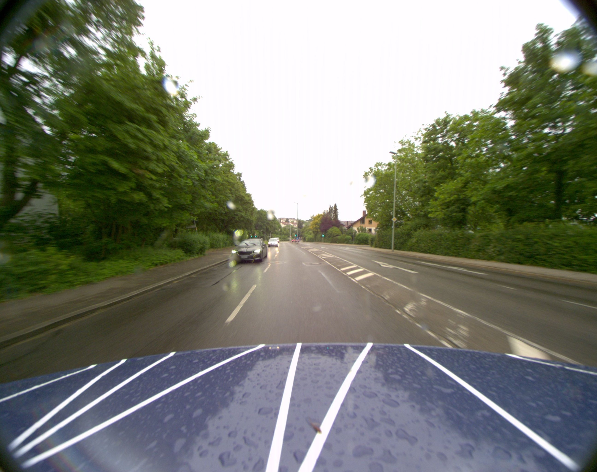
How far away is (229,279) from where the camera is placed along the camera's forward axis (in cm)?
856

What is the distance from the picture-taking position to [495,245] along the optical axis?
488 inches

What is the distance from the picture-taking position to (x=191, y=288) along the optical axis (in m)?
7.17

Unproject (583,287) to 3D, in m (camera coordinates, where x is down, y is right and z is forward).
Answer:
(1.64, 9.52, 7.03)

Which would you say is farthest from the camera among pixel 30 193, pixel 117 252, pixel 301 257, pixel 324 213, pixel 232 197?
pixel 324 213

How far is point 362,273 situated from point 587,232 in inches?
380

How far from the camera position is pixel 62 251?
27.3 ft

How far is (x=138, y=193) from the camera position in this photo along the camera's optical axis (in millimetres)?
8106

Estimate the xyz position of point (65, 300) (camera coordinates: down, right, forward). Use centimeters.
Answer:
(162, -619, 553)

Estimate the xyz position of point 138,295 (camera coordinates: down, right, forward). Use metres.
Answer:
(1.67, -4.74, 6.15)

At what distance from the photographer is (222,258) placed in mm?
16045

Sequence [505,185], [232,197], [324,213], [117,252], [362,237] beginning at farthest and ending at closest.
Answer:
[324,213] → [362,237] → [232,197] → [505,185] → [117,252]

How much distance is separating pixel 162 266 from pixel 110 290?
4497mm

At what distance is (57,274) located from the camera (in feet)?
18.5

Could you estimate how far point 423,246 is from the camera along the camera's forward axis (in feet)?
61.3

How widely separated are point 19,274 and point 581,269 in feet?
61.7

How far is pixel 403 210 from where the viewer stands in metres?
26.8

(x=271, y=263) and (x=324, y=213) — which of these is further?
(x=324, y=213)

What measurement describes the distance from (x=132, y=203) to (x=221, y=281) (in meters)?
3.96

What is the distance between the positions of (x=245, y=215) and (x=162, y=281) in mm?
22120

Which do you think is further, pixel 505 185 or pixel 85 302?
pixel 505 185

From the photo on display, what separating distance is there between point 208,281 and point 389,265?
985 centimetres

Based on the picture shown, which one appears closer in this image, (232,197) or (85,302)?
(85,302)
